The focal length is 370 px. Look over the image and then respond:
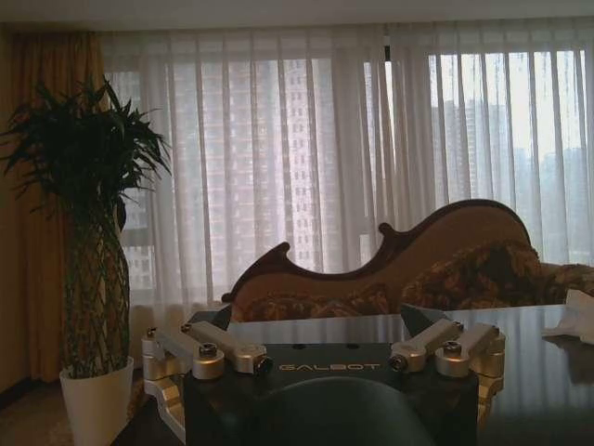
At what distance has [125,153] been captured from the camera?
1.750 metres

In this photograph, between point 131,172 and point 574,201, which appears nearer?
point 131,172

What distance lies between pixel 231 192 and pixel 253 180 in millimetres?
174

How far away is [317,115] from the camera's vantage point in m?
2.540

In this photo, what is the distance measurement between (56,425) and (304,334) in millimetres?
2018

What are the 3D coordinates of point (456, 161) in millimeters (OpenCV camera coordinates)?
(1131, -476, 2605)

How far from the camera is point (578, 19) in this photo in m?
2.610

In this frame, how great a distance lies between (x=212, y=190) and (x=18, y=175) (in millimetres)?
1210

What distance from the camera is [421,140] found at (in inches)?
102.30

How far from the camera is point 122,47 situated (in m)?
2.486

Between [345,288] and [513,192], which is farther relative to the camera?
[513,192]

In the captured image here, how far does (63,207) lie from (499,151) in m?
2.975

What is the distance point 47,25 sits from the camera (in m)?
2.221

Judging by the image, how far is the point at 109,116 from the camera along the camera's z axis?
5.385ft

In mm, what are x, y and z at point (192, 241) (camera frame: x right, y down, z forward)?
(-727, 92, 2518)

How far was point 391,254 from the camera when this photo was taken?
1.978 meters

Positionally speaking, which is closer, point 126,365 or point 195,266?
point 126,365

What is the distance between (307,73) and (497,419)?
99.87 inches

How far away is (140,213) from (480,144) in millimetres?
2449

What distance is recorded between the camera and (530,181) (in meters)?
2.602

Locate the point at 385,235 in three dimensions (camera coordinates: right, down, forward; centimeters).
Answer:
(47.5, 4.2, 198.5)
